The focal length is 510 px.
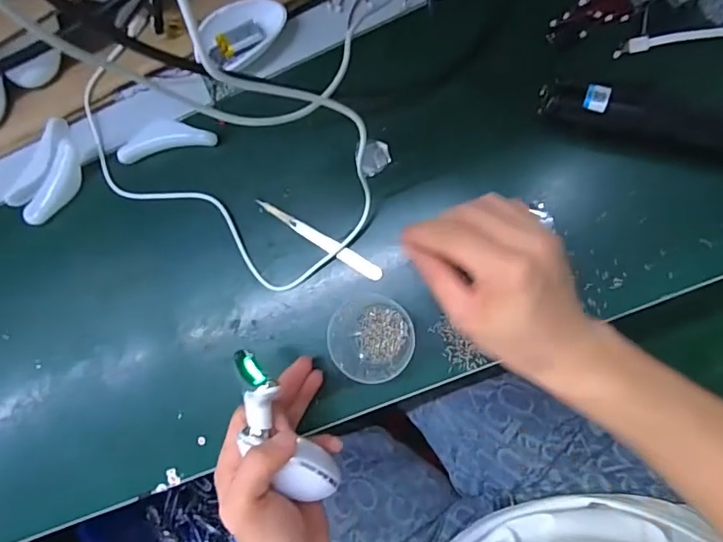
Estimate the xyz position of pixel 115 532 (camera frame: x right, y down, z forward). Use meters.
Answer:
(-0.436, 0.465, 0.919)

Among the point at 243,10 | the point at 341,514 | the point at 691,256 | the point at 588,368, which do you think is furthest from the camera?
the point at 341,514

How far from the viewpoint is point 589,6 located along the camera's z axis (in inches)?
15.74

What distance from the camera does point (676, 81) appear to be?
1.279 feet

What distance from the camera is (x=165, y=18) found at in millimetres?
453

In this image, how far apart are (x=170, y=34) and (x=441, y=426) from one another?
469mm

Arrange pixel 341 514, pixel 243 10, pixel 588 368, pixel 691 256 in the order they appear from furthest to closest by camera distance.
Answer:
pixel 341 514, pixel 243 10, pixel 691 256, pixel 588 368

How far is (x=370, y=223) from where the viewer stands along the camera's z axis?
1.442 feet

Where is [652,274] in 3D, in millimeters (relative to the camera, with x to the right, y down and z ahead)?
(225, 3, 392)

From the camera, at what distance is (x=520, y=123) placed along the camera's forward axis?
418mm

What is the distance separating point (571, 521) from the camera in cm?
42.8

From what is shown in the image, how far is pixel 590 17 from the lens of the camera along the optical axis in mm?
401

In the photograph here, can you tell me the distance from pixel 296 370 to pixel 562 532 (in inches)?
10.30

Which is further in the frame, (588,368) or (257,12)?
(257,12)

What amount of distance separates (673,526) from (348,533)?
30.8 cm

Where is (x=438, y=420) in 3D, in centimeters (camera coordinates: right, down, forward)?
(8.4, 16.3, 55.7)

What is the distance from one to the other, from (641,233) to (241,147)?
0.336 m

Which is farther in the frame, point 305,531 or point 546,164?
point 546,164

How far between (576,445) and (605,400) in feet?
0.693

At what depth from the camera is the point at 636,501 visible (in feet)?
1.454

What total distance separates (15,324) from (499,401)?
47.3cm

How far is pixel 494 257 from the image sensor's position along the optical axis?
29.9 centimetres
